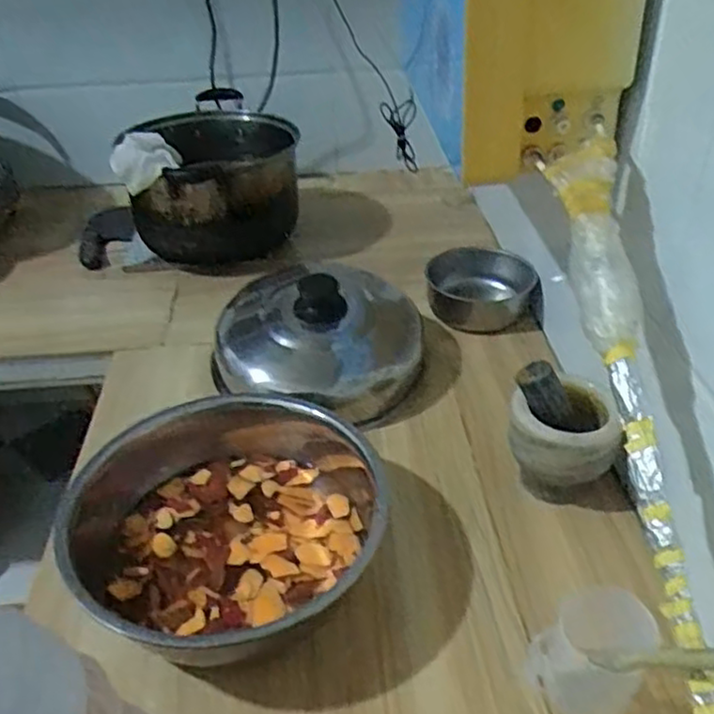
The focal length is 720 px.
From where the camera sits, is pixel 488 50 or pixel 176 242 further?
pixel 176 242

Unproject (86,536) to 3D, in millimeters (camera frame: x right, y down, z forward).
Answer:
(-259, 173, 687)

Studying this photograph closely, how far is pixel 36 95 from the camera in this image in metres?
1.343

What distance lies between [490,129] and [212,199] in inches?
19.09

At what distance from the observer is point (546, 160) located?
656 mm

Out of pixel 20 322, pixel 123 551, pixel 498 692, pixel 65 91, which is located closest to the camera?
pixel 498 692

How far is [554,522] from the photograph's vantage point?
727mm

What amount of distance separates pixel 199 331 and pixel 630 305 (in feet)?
2.057

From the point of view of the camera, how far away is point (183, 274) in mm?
1089

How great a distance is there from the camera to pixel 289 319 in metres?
0.866

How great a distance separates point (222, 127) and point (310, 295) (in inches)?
18.47

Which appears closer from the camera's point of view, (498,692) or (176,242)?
(498,692)

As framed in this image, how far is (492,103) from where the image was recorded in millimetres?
641

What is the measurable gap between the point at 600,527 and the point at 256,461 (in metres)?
0.353

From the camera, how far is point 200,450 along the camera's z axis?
2.610ft

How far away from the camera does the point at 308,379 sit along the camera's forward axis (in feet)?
2.650

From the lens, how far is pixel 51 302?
43.61 inches

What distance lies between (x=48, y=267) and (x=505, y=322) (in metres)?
0.727

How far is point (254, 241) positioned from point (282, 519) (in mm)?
556

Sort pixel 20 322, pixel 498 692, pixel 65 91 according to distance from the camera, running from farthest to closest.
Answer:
1. pixel 65 91
2. pixel 20 322
3. pixel 498 692

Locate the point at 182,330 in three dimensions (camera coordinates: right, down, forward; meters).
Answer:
(-0.246, -0.038, 1.009)

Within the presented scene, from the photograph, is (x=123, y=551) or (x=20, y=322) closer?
(x=123, y=551)

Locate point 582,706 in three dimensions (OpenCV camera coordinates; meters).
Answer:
(0.173, 0.267, 0.547)
